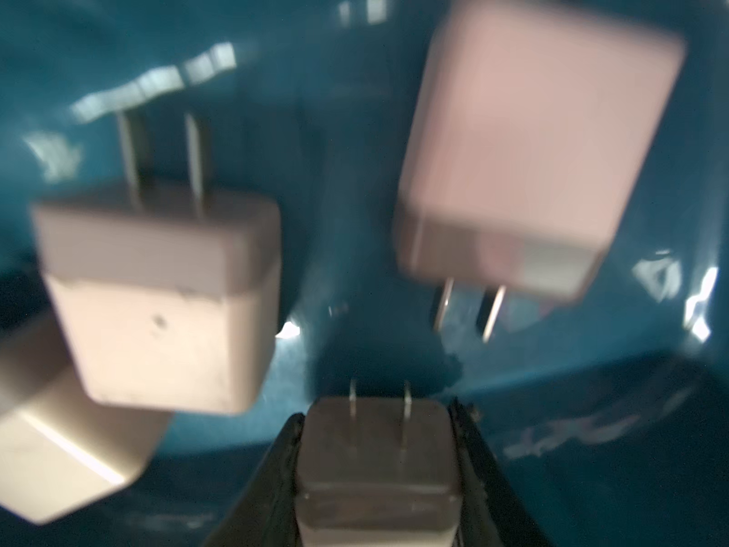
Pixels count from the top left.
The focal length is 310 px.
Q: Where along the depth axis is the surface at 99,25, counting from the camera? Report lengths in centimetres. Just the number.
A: 6.7
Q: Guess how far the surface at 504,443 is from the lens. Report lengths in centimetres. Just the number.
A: 11.1
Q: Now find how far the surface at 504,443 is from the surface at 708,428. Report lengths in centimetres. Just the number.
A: 6.0
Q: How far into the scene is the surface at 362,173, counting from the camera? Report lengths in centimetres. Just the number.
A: 8.1
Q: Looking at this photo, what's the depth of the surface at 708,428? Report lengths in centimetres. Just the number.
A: 9.3
